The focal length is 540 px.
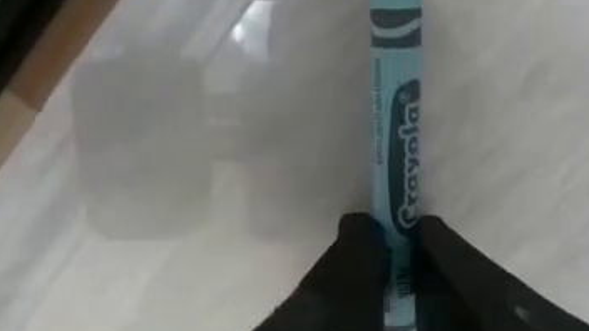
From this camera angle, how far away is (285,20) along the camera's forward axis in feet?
0.29

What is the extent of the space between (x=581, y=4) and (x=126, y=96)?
78mm

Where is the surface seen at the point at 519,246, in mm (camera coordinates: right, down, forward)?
(44, 16, 103)

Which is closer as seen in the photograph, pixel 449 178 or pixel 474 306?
pixel 474 306

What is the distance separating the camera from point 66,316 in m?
0.12

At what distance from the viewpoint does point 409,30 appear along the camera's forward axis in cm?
8.6

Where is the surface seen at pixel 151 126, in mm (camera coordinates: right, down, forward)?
(-25, -7, 98)

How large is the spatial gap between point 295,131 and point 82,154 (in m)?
0.04

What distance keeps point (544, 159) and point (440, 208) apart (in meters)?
0.02

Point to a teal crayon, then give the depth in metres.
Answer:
(397, 131), 0.091 metres

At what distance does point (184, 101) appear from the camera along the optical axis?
0.10 meters

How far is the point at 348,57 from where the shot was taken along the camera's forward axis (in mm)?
91

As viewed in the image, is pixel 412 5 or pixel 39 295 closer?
pixel 412 5

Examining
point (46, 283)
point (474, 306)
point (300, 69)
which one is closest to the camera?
point (474, 306)

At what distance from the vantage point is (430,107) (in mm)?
93

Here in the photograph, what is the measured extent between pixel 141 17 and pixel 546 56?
0.07 metres

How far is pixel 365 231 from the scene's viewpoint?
0.10 metres

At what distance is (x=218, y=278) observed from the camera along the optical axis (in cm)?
11.0
